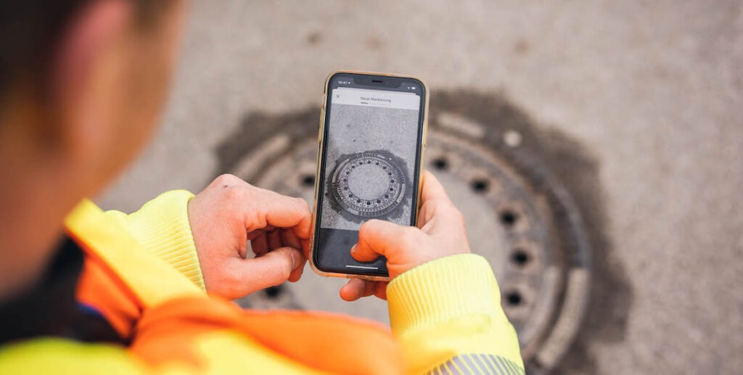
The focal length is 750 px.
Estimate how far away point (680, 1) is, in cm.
81.8
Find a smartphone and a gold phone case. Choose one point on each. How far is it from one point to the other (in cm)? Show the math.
Smartphone: at (366, 165), depth ≈ 54.9 cm
Gold phone case: at (320, 160), depth ≈ 54.7 cm
Offset in the image plane ≈ 3.4 cm
Depth offset = 54.9 − 54.7 = 0.2 cm
Straight-line distance = √(offset in the image plane² + depth offset²) = √(3.4² + 0.2²) = 3.4 cm
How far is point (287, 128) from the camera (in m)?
0.78
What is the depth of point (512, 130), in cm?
76.8
